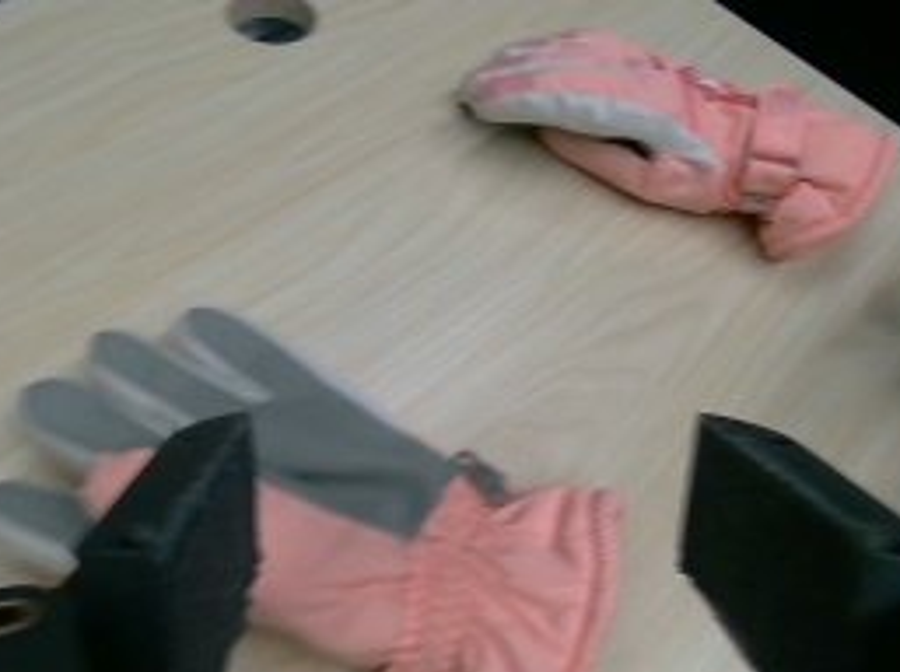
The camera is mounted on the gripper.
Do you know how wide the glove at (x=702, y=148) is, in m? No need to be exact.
Close to 0.07m.
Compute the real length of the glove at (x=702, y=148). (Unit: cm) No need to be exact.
My estimate is 19cm.
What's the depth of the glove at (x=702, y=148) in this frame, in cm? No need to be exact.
It's roughly 36cm from the lens.
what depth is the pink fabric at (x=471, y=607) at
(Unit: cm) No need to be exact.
Close to 23cm.
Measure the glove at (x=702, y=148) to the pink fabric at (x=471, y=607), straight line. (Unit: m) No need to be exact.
Looks like 0.25m.
